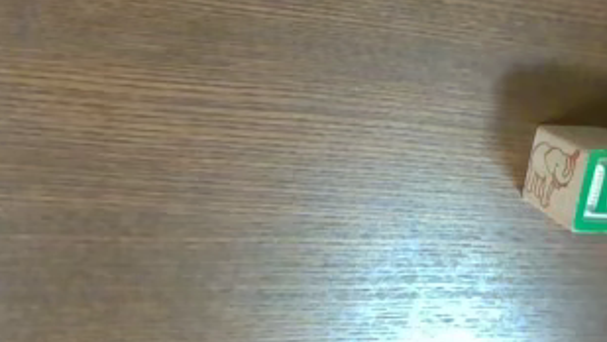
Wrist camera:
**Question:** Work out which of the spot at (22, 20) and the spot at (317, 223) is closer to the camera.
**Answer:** The spot at (22, 20)

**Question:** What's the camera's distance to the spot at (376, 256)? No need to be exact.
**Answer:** 242 millimeters

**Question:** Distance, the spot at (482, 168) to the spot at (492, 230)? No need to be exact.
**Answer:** 27 millimeters

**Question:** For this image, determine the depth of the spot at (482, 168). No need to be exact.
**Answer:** 241 millimeters

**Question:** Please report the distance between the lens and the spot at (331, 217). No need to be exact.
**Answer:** 232 millimeters

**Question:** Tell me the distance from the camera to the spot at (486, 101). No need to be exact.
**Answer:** 232 millimeters

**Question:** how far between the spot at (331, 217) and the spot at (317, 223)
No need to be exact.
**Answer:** 5 millimeters

